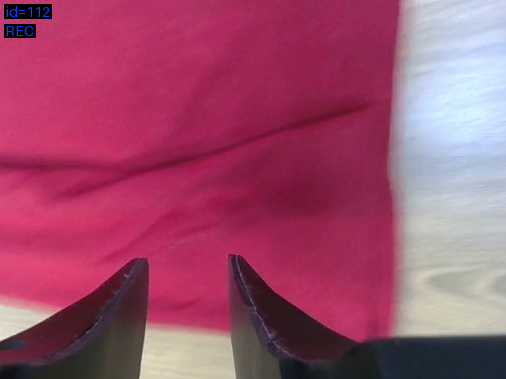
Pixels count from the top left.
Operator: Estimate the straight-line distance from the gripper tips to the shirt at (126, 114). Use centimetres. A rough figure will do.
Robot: 8
